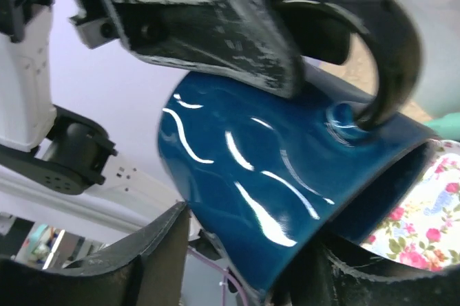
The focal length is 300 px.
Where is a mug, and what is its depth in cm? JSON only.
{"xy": [298, 166], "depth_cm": 8.4}
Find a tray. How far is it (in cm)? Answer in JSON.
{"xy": [454, 223], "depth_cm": 29.5}
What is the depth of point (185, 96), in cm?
10.9
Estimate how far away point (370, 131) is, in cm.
8.0
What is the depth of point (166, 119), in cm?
11.4
